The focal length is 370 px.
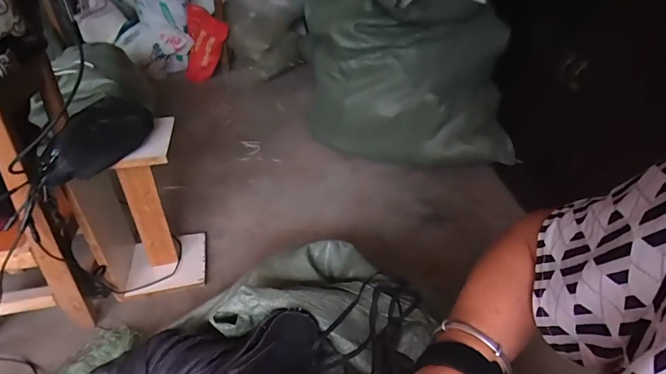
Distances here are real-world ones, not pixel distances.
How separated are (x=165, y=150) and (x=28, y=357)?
0.577 metres

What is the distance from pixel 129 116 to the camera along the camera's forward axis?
0.852 meters

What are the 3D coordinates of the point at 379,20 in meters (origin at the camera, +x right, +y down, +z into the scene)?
(0.174, -0.626, 1.411)

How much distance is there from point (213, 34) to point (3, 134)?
2.149m

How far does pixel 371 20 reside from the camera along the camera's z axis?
1.418 meters

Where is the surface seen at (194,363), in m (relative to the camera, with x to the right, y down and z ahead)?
(-0.239, 0.304, 0.645)

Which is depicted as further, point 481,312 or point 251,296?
point 251,296

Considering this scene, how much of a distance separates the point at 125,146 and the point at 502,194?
1.251 m

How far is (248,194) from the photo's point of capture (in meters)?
1.378

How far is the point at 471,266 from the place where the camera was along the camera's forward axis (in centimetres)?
134.9

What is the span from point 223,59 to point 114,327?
205.6 centimetres

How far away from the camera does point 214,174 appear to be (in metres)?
1.574

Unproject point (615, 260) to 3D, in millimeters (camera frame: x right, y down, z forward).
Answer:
(162, 42, 215)

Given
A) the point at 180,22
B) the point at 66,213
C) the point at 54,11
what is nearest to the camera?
the point at 66,213

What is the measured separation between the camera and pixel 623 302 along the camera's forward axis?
0.703ft

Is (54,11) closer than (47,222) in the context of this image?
No

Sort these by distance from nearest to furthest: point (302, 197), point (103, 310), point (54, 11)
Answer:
1. point (103, 310)
2. point (302, 197)
3. point (54, 11)

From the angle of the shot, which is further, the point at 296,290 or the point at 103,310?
the point at 103,310

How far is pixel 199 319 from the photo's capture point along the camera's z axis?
33.26 inches

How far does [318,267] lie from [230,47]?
211.3 centimetres

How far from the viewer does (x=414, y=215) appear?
4.557 feet

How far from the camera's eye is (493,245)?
1362 mm

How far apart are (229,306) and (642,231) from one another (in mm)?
637
